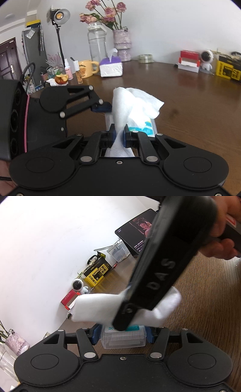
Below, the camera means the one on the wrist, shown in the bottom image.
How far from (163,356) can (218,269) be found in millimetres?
187

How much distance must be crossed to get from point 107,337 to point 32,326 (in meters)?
0.710

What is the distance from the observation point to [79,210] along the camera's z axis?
0.677 metres

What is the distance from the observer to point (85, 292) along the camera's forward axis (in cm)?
68.5

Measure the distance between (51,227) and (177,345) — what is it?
929 millimetres

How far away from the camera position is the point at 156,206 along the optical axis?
1071 mm

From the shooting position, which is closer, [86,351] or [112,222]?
[86,351]

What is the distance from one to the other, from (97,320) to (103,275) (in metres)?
0.649

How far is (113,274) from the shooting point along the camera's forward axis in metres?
0.596

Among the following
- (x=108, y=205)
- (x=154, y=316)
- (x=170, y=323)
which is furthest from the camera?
(x=108, y=205)

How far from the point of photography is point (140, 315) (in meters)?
0.104

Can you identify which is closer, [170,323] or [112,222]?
[170,323]

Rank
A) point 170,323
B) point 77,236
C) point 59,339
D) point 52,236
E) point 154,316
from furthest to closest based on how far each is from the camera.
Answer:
point 77,236
point 52,236
point 170,323
point 154,316
point 59,339

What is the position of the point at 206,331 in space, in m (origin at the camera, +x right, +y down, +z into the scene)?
(0.097, 0.042, 0.101)

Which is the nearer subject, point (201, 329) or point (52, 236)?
point (201, 329)

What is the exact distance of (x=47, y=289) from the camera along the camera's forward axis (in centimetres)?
59.9

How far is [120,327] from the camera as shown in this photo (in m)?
0.116

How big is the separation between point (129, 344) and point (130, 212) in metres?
1.298

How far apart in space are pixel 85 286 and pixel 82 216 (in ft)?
1.948

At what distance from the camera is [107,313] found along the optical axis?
0.384 ft

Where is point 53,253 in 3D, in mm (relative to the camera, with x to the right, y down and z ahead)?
(-476, -281, 612)

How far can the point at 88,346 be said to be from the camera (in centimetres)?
7.1

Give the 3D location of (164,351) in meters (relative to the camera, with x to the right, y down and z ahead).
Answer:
(0.027, 0.037, 0.063)
